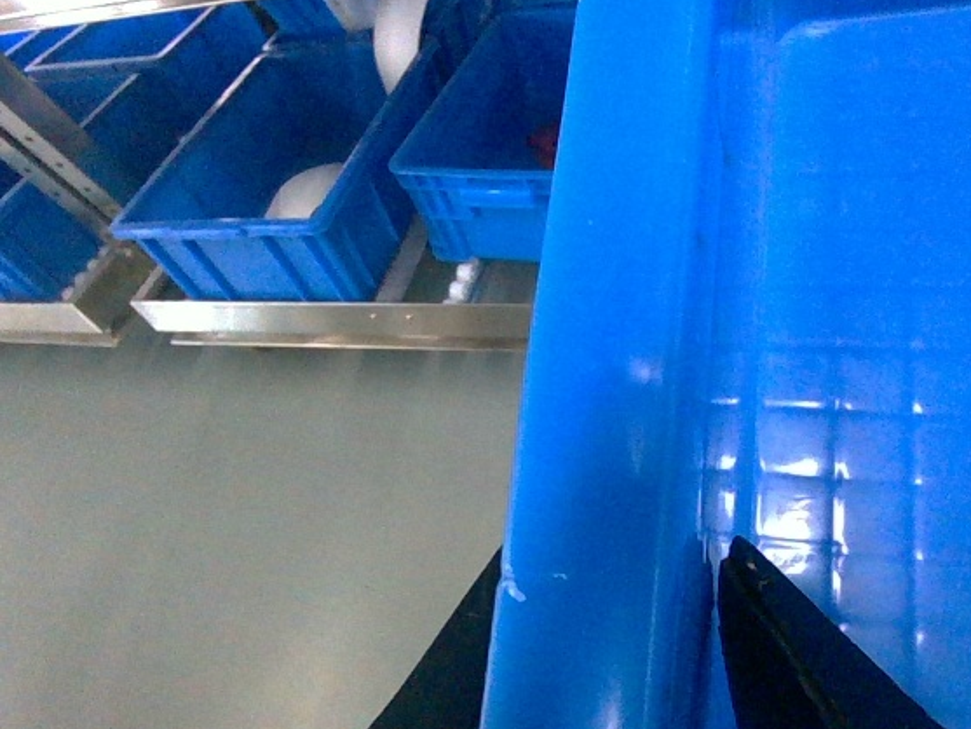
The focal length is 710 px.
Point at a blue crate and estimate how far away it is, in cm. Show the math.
Position in the image: (475, 178)
Endpoints: (458, 260), (494, 22)
Size in pixels = √((494 − 458)² + (260 − 22)²) = 241 px
Actual size ≈ 34.0 cm
Distance from the camera = focal length × actual size ÷ size in pixels = 710 × 34.0 ÷ 241 = 100.2 cm
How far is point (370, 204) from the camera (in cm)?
99.1
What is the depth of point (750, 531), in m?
0.206
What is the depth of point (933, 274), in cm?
21.8
